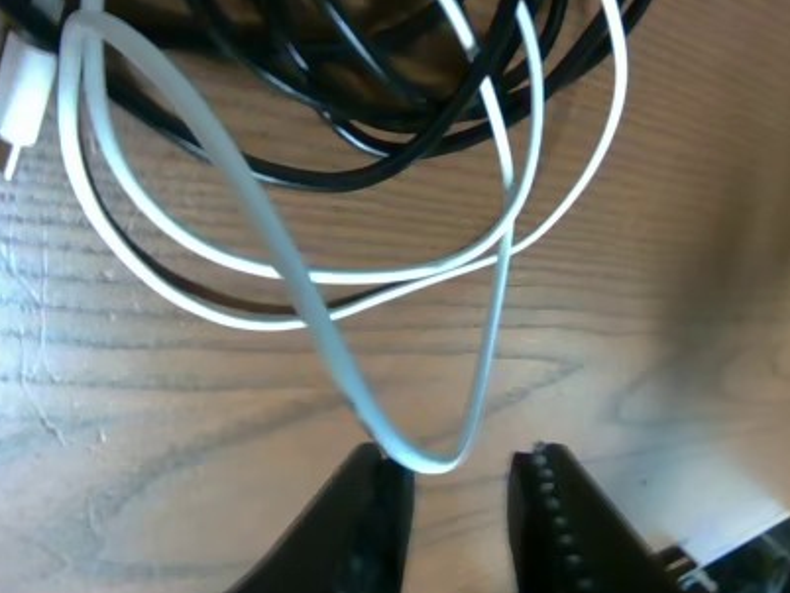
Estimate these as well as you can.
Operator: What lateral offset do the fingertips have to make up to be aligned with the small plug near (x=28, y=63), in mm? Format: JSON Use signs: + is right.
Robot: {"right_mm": -68}
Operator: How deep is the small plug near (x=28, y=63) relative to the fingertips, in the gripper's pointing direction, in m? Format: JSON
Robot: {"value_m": 0.033}
